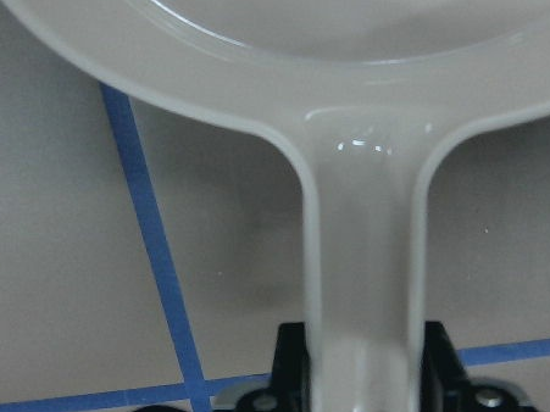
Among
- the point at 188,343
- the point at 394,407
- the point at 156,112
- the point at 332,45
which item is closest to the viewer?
the point at 394,407

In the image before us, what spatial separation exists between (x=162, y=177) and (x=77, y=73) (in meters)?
0.05

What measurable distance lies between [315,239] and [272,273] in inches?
4.13

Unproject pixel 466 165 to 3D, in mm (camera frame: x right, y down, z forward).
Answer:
(77, -17, 226)

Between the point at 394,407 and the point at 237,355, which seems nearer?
the point at 394,407

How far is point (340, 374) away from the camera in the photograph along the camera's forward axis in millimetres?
148

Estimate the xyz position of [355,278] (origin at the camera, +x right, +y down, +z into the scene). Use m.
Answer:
(0.021, 0.019, 0.148)

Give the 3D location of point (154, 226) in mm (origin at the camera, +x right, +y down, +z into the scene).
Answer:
(-50, 8, 243)

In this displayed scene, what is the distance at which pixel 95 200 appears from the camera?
240mm

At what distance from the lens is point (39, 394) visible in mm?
277

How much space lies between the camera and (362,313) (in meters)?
0.15

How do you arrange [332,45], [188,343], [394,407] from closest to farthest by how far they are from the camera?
[394,407] < [332,45] < [188,343]

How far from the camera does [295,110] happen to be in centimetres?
15.4

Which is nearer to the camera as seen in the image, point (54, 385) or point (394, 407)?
point (394, 407)

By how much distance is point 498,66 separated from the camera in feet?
0.54

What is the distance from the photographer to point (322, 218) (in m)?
0.15

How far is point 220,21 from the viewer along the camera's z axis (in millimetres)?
185

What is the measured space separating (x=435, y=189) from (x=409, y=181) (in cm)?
9.2

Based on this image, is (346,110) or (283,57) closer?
(346,110)

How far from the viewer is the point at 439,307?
25.0 cm

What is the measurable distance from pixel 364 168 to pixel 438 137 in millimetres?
21

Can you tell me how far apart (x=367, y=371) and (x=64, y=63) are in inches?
6.26

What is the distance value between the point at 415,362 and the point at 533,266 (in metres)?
0.13
